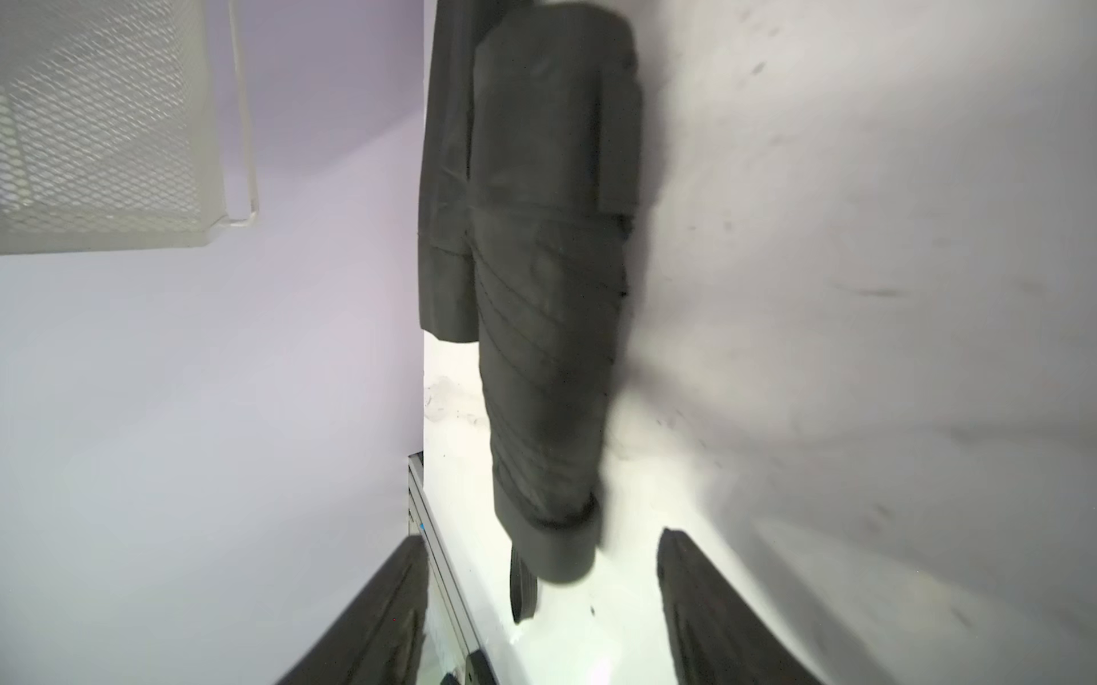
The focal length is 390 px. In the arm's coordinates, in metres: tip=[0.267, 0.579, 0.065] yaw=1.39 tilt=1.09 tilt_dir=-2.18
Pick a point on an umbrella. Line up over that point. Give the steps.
Umbrella: at (547, 355)
Going straight down, the gripper lands at: (662, 513)
Error right in the image ~ -0.019 m
Error up in the image ~ 0.044 m
Image right, in the arm's axes = (cos(yaw), sin(yaw)) = (cos(1.39), sin(1.39)) = (0.180, 0.984)
Image up, in the arm's axes = (-sin(yaw), cos(yaw)) = (-0.984, 0.180)
Move = error right * image right + error up * image up = -0.019 * (0.180, 0.984) + 0.044 * (-0.984, 0.180) = (-0.047, -0.011) m
Goal = tip + move = (0.267, 0.579) + (-0.047, -0.011) = (0.220, 0.568) m
Distance to move = sqrt((-0.047)**2 + (-0.011)**2) = 0.048 m
Lined up already (within 0.02 m)? 0.048 >= 0.02, so no
